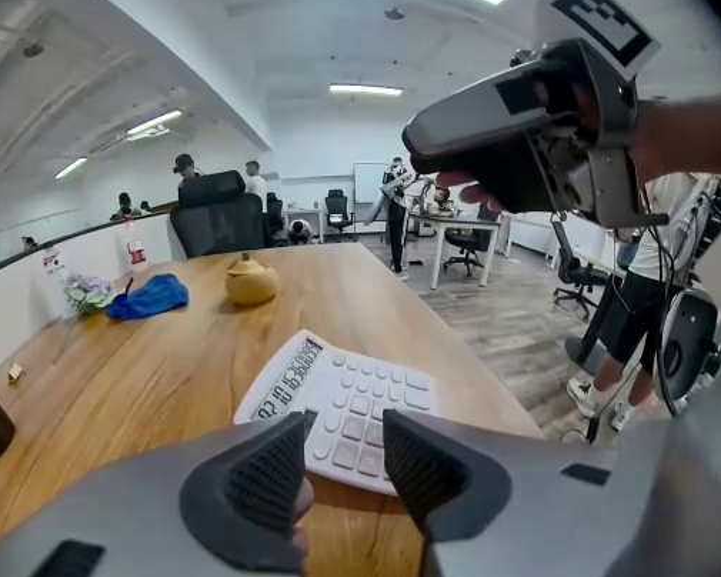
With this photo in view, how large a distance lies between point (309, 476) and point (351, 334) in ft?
0.60

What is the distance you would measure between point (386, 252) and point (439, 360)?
3531 millimetres

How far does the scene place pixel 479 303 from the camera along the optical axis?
6.652 ft

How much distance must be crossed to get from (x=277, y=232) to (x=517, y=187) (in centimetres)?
459.1

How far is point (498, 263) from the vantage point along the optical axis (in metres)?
3.37

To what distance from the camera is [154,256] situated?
762 millimetres

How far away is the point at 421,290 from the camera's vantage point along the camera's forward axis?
2.28 m

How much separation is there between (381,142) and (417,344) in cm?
500.0

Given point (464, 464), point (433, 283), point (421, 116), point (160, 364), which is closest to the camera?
point (464, 464)

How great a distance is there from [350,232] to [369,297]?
4512 mm

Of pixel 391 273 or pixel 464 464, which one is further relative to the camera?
pixel 391 273

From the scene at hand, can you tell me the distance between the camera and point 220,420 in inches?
5.78

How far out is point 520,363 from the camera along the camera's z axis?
4.052ft

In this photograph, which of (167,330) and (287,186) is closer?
(167,330)

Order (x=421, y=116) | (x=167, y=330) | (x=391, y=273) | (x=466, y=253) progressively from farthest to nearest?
(x=466, y=253) → (x=391, y=273) → (x=167, y=330) → (x=421, y=116)

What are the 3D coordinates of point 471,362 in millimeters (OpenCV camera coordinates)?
(132, 84, 232)

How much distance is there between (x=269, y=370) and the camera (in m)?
0.15

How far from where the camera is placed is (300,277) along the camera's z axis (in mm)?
489

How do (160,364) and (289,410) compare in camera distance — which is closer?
(289,410)

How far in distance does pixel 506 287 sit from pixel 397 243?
143.8 cm

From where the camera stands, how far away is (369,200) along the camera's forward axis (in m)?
4.57

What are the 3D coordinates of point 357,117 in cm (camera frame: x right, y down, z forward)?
(0.9, -345.0, 382.2)

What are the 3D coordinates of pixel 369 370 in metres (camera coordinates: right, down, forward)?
(0.009, 0.075, 0.188)
